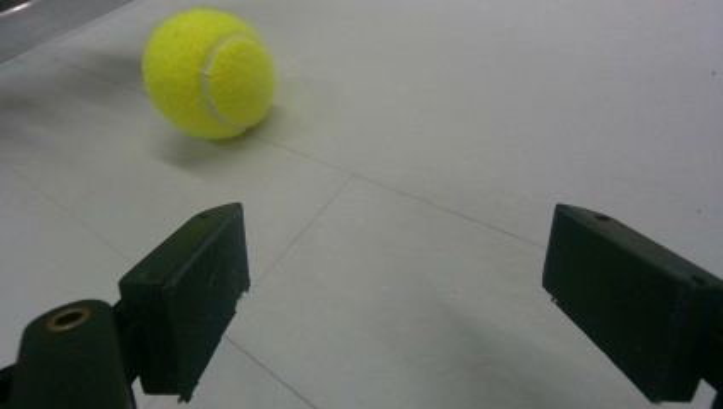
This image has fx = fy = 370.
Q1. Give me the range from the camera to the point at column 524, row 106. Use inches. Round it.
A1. Close to 8 inches.

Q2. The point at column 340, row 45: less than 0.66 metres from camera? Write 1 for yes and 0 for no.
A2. 1

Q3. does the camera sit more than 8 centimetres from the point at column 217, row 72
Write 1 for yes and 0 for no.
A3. 1

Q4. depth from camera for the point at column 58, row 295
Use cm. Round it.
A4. Close to 16 centimetres.

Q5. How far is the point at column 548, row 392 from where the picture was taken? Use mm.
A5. Approximately 112 millimetres.

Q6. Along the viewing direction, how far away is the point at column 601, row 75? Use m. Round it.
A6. Roughly 0.21 metres from the viewpoint.

